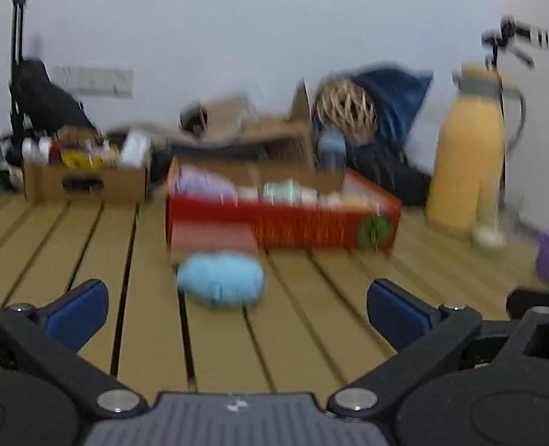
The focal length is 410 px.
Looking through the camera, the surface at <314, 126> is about 126.7 cm away.
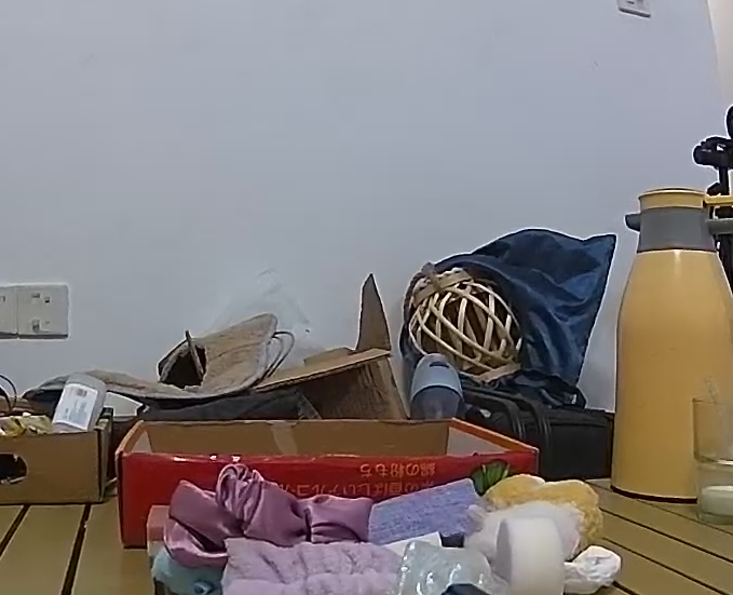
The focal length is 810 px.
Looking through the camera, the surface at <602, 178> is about 160.5 cm away.
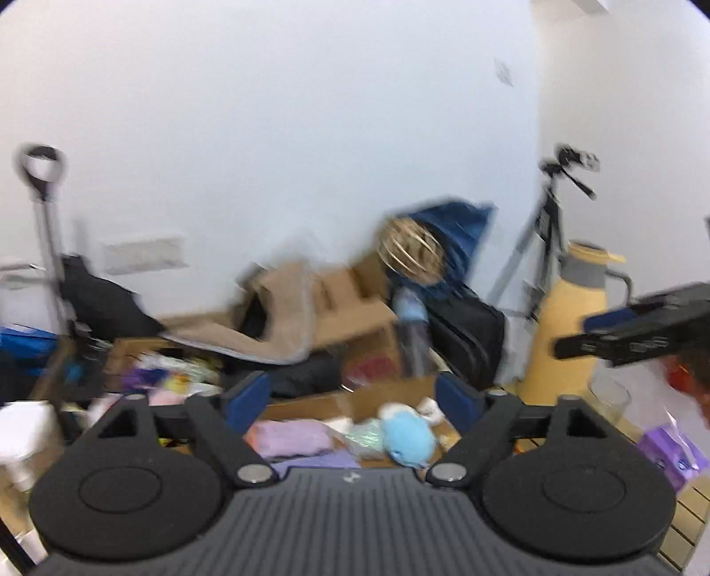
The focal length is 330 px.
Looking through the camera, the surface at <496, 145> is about 112.9 cm away.
